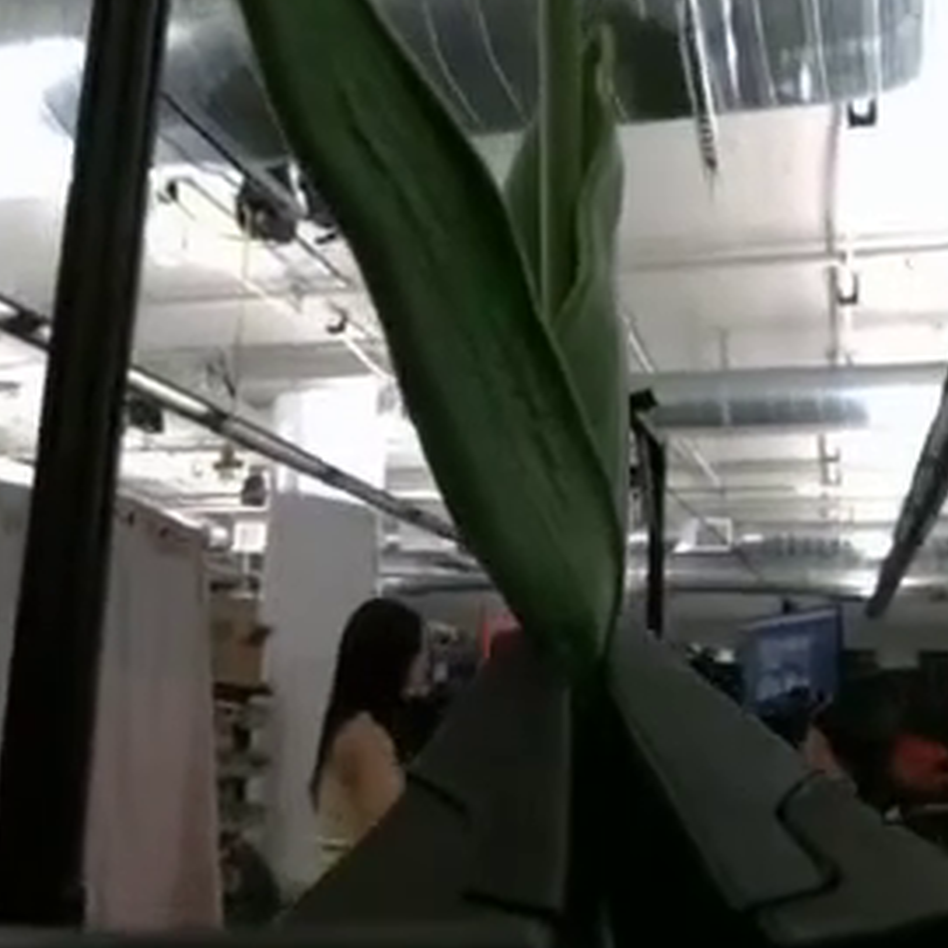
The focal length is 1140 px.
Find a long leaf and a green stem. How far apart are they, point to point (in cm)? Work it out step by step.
Long leaf: pixel (512, 449), depth ≈ 10.0 cm
Green stem: pixel (568, 103), depth ≈ 10.6 cm
Offset across the image ≈ 3.3 cm
Depth offset = 10.6 - 10.0 = 0.6 cm
Total distance = √(offset across the image² + depth offset²) = √(3.3² + 0.6²) = 3.4 cm
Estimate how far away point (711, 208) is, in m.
3.85
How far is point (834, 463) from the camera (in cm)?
515.4
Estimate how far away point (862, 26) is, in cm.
233.7
